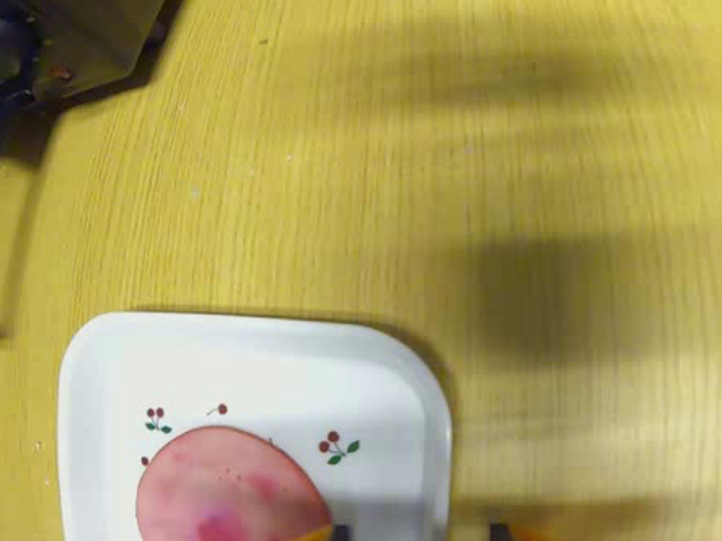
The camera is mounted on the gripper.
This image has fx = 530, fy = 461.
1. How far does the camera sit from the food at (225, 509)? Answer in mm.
Close to 169 mm.
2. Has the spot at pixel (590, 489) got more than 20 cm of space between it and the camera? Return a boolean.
false
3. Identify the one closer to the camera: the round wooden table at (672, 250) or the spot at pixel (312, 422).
That would be the round wooden table at (672, 250).
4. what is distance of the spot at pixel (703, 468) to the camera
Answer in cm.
Somewhere near 12.8 cm.
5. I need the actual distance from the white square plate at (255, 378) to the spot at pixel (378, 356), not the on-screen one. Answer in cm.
4.6 cm or so.
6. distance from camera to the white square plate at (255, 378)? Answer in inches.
The camera is 7.0 in from the white square plate at (255, 378).
